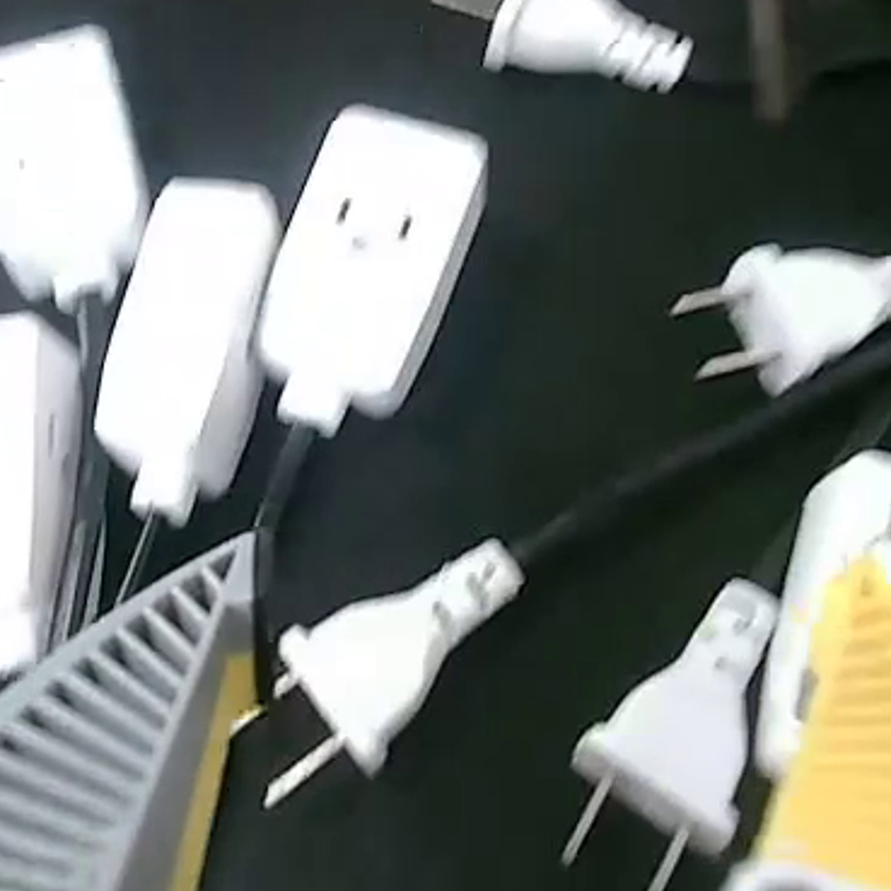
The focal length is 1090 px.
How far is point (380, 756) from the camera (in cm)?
18.0
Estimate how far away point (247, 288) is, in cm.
19.5
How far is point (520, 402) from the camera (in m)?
0.205
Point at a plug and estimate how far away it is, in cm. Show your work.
Location: (805, 307)
Endpoints: (790, 252), (850, 349)
Apparent size = √((850 - 790)² + (349 - 252)²) = 114 px
True size ≈ 2.0 cm
Distance from the camera = focal length × true size / apparent size = 1090 × 2.0 / 114 = 19.1 cm
